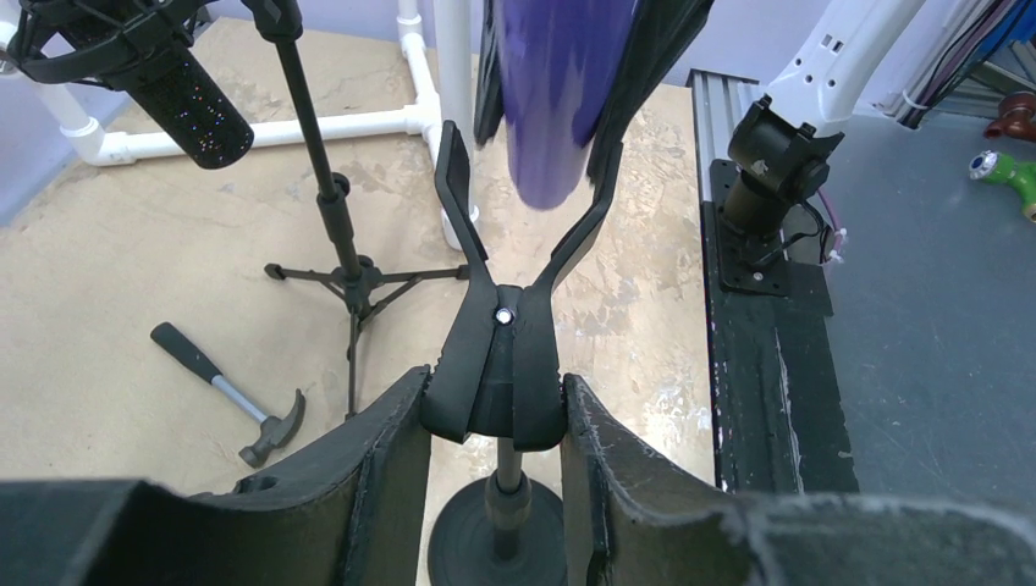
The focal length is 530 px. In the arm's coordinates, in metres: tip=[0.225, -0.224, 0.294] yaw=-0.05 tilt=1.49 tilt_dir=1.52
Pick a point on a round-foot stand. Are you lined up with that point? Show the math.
Round-foot stand: pixel (469, 542)
Spot straight below the gripper: (497, 383)
Error right in the picture ≈ -0.024 m
Error up in the picture ≈ 0.016 m (measured parallel to the ground, though from here the point appears below the landing spot)
Picture right, in the arm's axes = (cos(yaw), sin(yaw)) = (cos(-0.05), sin(-0.05)) = (0.999, -0.050)
Picture up, in the arm's axes = (-sin(yaw), cos(yaw)) = (0.050, 0.999)
Move = error right × picture right + error up × picture up = -0.024 × (0.999, -0.050) + 0.016 × (0.050, 0.999) = (-0.023, 0.017) m
New position = tip + move = (0.225, -0.224) + (-0.023, 0.017) = (0.202, -0.207) m
Distance to move = √((-0.023)² + 0.017²) = 0.029 m
Lined up (within 0.02 m)? 0.029 ≥ 0.02, so no
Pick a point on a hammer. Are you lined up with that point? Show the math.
Hammer: pixel (279, 430)
Spot straight below the gripper: (497, 383)
Error right in the picture ≈ -0.176 m
Error up in the picture ≈ 0.092 m (measured parallel to the ground, though from here the point appears below the landing spot)
Picture right, in the arm's axes = (cos(yaw), sin(yaw)) = (cos(-0.05), sin(-0.05)) = (0.999, -0.050)
Picture up, in the arm's axes = (-sin(yaw), cos(yaw)) = (0.050, 0.999)
Move = error right × picture right + error up × picture up = -0.176 × (0.999, -0.050) + 0.092 × (0.050, 0.999) = (-0.171, 0.101) m
New position = tip + move = (0.225, -0.224) + (-0.171, 0.101) = (0.054, -0.123) m
Distance to move = √((-0.171)² + 0.101²) = 0.199 m
Lined up (within 0.02 m)? 0.199 ≥ 0.02, so no
